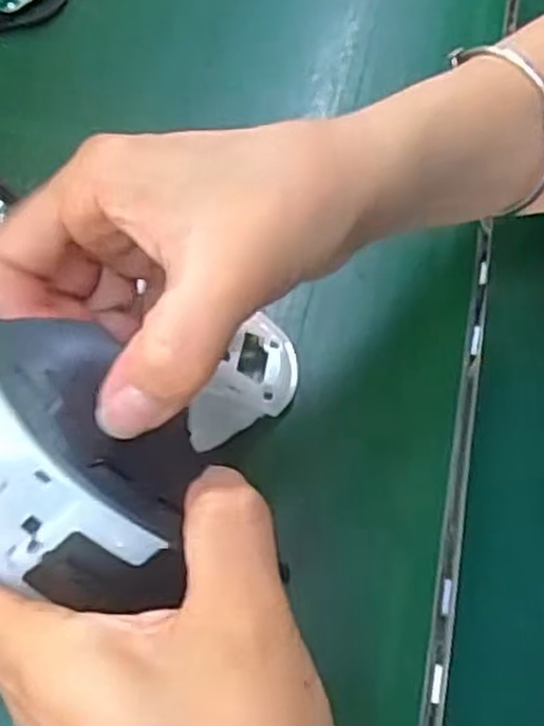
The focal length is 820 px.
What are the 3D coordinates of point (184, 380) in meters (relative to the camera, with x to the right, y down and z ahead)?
(-0.021, 0.004, 0.198)

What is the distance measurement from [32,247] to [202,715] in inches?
5.00

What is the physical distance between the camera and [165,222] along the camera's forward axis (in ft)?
0.70

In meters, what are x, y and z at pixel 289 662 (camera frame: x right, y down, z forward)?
(0.004, 0.066, 0.188)

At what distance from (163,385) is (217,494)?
0.03 metres

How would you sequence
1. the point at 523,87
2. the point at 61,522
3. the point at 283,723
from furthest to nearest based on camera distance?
the point at 523,87 → the point at 61,522 → the point at 283,723

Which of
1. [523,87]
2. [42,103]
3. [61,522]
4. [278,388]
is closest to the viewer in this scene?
[61,522]

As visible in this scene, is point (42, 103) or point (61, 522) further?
point (42, 103)

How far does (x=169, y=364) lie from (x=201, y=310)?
0.02 metres

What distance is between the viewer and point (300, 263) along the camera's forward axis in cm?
21.9

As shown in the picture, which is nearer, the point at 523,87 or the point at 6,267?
the point at 6,267

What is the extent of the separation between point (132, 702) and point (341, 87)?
32.8cm

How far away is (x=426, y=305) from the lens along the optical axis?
14.33 inches

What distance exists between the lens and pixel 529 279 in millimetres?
372

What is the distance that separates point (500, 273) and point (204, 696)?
0.822 feet

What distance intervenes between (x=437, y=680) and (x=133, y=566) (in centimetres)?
14.2

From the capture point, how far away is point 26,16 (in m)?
0.43

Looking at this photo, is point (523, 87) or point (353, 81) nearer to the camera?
point (523, 87)

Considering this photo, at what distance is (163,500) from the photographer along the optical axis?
0.21 meters

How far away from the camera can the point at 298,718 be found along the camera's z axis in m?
0.18

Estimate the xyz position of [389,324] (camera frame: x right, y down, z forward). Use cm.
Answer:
(5.0, -1.7, 35.8)

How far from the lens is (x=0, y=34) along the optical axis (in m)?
0.42

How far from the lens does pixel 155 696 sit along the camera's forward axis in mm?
184
